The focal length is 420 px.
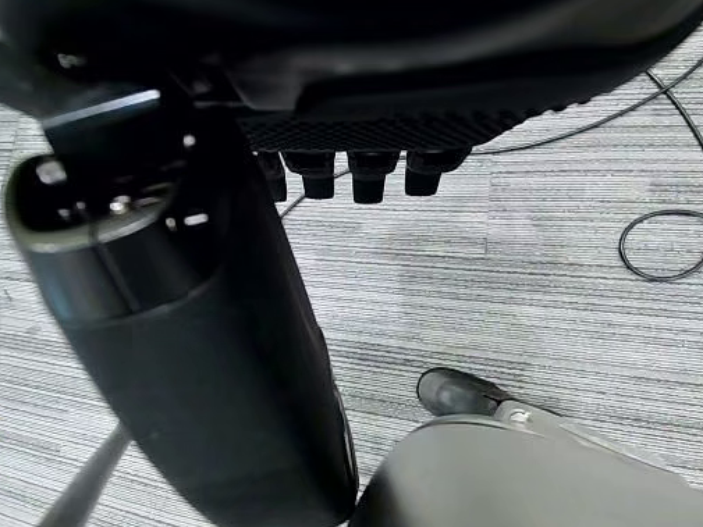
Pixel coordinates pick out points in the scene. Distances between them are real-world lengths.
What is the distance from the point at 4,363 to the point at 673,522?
3.473 ft

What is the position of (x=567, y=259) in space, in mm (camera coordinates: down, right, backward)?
(-6, 304, -600)

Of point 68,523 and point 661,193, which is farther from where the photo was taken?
point 661,193

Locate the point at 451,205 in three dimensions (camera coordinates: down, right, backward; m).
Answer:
(-0.091, 0.155, -0.657)

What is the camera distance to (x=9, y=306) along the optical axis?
838mm

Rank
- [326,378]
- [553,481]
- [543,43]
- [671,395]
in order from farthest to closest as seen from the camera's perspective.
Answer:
[671,395] > [553,481] > [326,378] > [543,43]

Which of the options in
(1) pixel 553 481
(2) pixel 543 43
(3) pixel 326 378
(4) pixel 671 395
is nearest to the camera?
(2) pixel 543 43

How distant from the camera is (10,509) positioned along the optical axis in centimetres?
73.7

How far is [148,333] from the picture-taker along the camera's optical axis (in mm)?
60

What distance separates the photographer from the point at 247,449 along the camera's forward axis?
73 mm

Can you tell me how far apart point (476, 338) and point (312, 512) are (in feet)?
1.842

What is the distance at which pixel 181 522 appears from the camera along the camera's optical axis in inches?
26.04

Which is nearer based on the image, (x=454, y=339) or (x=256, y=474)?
(x=256, y=474)

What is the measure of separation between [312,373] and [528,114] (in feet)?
0.203

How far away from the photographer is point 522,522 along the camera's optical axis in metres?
0.092

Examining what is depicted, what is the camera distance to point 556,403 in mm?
576

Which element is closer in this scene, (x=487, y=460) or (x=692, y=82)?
(x=487, y=460)

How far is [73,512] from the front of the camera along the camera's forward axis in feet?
0.345

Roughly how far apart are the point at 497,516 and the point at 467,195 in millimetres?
601

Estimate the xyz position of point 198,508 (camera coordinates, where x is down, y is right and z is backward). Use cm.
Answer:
(4.6, -2.9, -7.7)

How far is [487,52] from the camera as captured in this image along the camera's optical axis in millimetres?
63

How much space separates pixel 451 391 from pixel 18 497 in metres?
0.804

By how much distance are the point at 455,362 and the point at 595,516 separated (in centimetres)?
56.0
